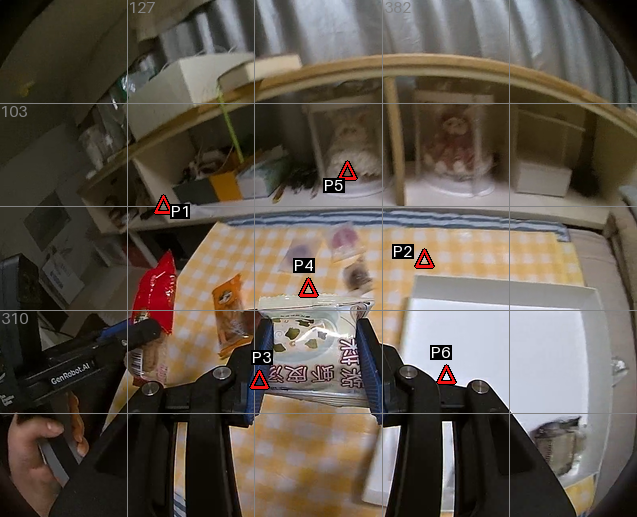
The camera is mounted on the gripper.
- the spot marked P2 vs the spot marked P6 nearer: The spot marked P6.
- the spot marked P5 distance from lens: 49 centimeters.
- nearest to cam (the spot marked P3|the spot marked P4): The spot marked P3.
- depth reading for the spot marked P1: 64 centimeters.
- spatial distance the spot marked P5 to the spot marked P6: 41 centimeters.
